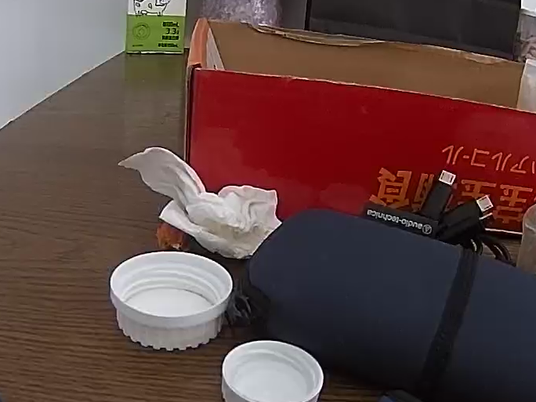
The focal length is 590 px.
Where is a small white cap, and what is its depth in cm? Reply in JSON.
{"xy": [271, 383], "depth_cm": 16.6}
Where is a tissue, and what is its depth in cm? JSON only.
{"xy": [232, 224], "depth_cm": 22.7}
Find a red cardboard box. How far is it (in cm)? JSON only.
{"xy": [327, 121], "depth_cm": 24.8}
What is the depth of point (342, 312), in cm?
17.4
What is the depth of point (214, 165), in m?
0.261
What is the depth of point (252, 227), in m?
0.243
